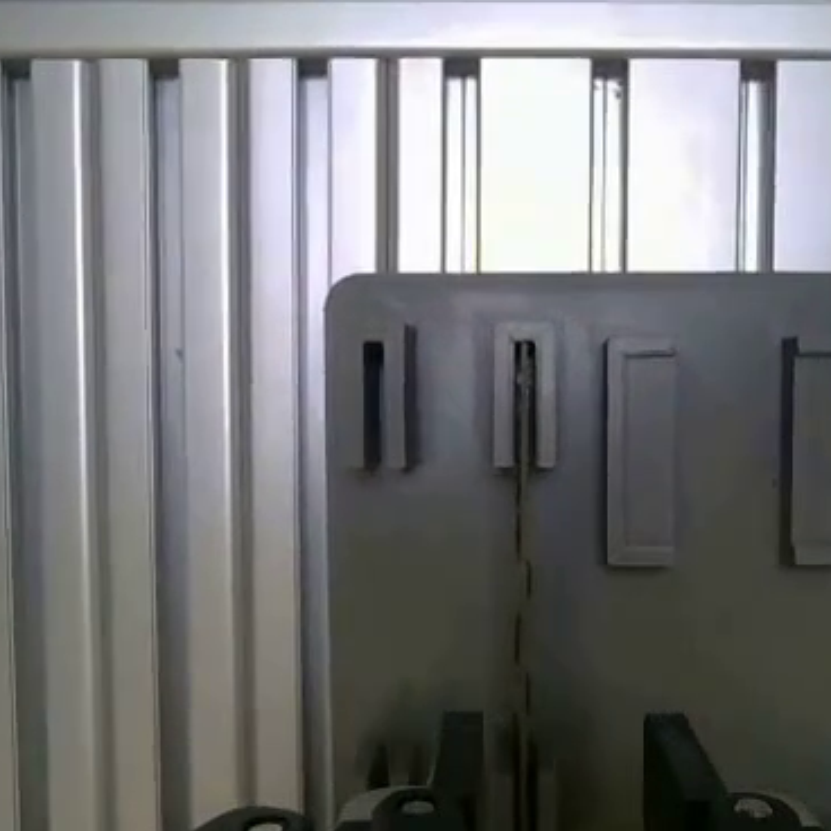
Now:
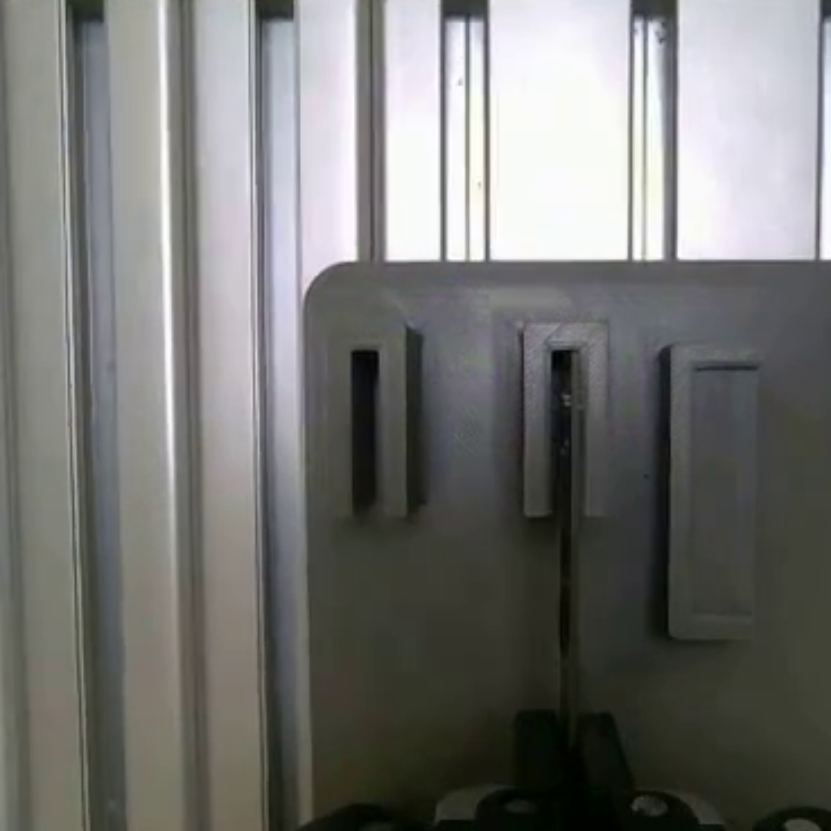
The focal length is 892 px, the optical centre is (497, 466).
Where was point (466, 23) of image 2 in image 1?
[462, 82]
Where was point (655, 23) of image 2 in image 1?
[613, 83]
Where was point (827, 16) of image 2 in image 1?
[746, 79]
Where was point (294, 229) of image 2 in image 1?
[323, 245]
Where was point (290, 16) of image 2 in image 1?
[323, 77]
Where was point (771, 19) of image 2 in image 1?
[701, 81]
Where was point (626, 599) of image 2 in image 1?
[578, 535]
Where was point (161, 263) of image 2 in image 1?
[219, 271]
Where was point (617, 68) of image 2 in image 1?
[577, 120]
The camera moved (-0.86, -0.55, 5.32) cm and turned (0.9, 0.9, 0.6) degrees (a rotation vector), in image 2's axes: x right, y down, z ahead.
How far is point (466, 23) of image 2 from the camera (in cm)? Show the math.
Same point in image 1: (462, 82)
Lens distortion: small
With the camera's turn undone = (462, 82) rotated by (-0.9, -0.9, -0.6) degrees = (444, 99)
Shift in y = 99 − 23 = 76 px
Pixels from centre = 99 − 466 = -367 px
Depth = (focal length × move down − pixels from centre × move ahead) ÷ shift = (892 × (-0.55) − (-367) × 5.32) ÷ 76 = (-490.6 − (-1952.44)) ÷ 76 = 1461.84 ÷ 76 = 19.2 cm
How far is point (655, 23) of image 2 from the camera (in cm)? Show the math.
Same point in image 1: (613, 83)
Lens distortion: small
With the camera's turn undone = (613, 83) rotated by (-0.9, -0.9, -0.6) degrees = (594, 99)
Shift in y = 99 − 23 = 76 px
Pixels from centre = 99 − 466 = -367 px
Depth = (focal length × move down − pixels from centre × move ahead) ÷ shift = (892 × (-0.55) − (-367) × 5.32) ÷ 76 = (-490.6 − (-1952.44)) ÷ 76 = 1461.84 ÷ 76 = 19.2 cm
